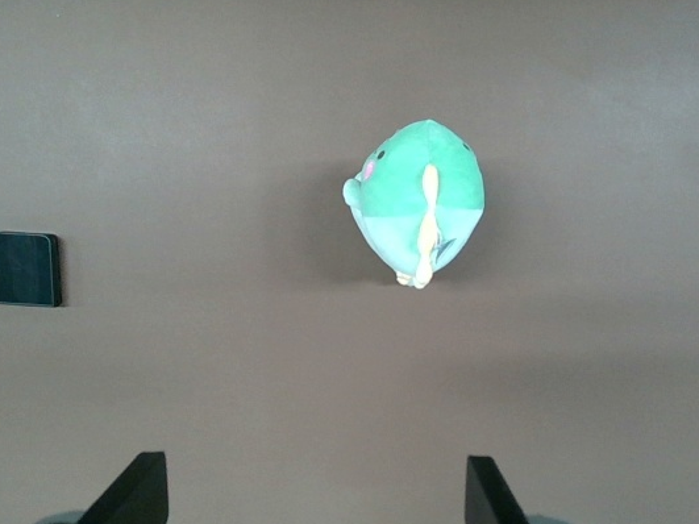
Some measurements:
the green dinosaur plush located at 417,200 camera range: 400 mm
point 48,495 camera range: 638 mm
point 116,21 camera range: 557 mm
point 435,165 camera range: 399 mm
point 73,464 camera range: 631 mm
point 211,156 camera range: 574 mm
